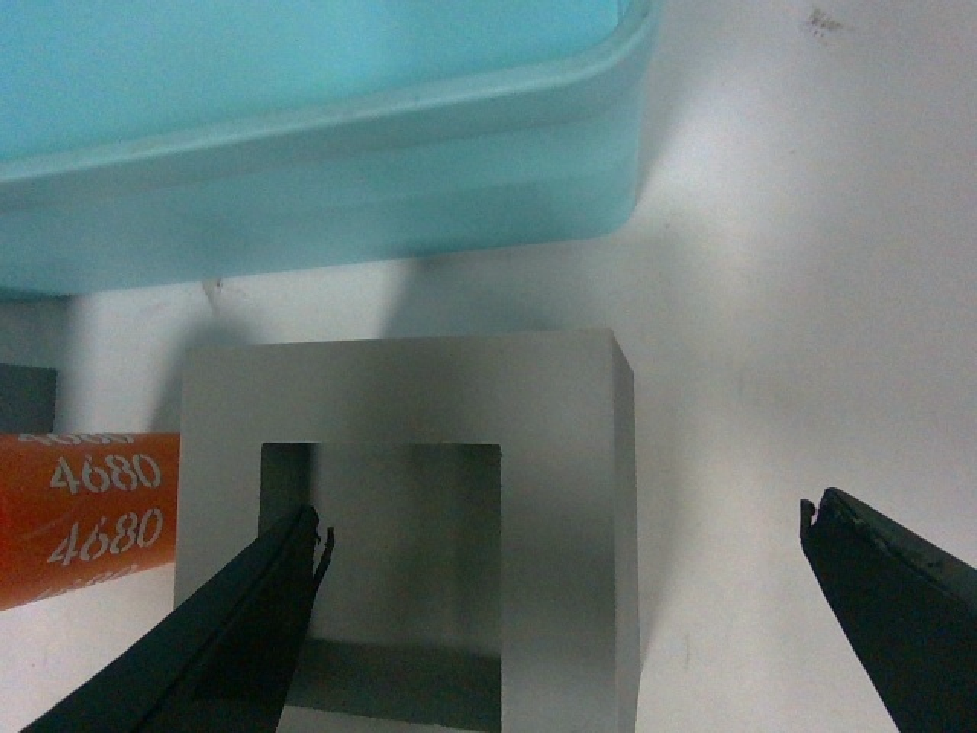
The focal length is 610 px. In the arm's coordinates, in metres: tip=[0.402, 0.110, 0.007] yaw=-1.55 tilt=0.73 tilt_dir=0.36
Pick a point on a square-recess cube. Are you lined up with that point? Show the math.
Square-recess cube: pixel (524, 640)
Spot straight below the gripper: (546, 507)
Offset right in the image ≈ -0.003 m
Offset up in the image ≈ -0.023 m
Image right, in the arm's axes = (cos(yaw), sin(yaw)) = (cos(-1.55), sin(-1.55)) = (0.021, -1.000)
Image up, in the arm's axes = (-sin(yaw), cos(yaw)) = (1.000, 0.021)
Move = offset right × image right + offset up × image up = -0.003 × (0.021, -1.000) + (-0.023) × (1.000, 0.021) = (-0.023, 0.003) m
Target = tip + move = (0.402, 0.110) + (-0.023, 0.003) = (0.379, 0.113) m
Distance to move = √((-0.023)² + 0.003²) = 0.023 m
Lined up (within 0.02 m)? 0.023 ≥ 0.02, so no
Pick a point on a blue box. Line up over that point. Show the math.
Blue box: pixel (188, 138)
Spot straight below the gripper: (546, 507)
Offset right in the image ≈ -0.065 m
Offset up in the image ≈ 0.068 m
Image right, in the arm's axes = (cos(yaw), sin(yaw)) = (cos(-1.55), sin(-1.55)) = (0.021, -1.000)
Image up, in the arm's axes = (-sin(yaw), cos(yaw)) = (1.000, 0.021)
Move = offset right × image right + offset up × image up = -0.065 × (0.021, -1.000) + 0.068 × (1.000, 0.021) = (0.067, 0.066) m
Target = tip + move = (0.402, 0.110) + (0.067, 0.066) = (0.469, 0.176) m
Distance to move = √(0.067² + 0.066²) = 0.094 m
Lined up already (within 0.02 m)? 0.094 ≥ 0.02, so no
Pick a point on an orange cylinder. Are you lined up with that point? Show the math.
Orange cylinder: pixel (86, 500)
Spot straight below the gripper: (546, 507)
Offset right in the image ≈ -0.130 m
Offset up in the image ≈ -0.003 m
Image right, in the arm's axes = (cos(yaw), sin(yaw)) = (cos(-1.55), sin(-1.55)) = (0.021, -1.000)
Image up, in the arm's axes = (-sin(yaw), cos(yaw)) = (1.000, 0.021)
Move = offset right × image right + offset up × image up = -0.130 × (0.021, -1.000) + (-0.003) × (1.000, 0.021) = (-0.006, 0.130) m
Target = tip + move = (0.402, 0.110) + (-0.006, 0.130) = (0.396, 0.240) m
Distance to move = √((-0.006)² + 0.130²) = 0.130 m
Lined up (within 0.02 m)? 0.130 ≥ 0.02, so no
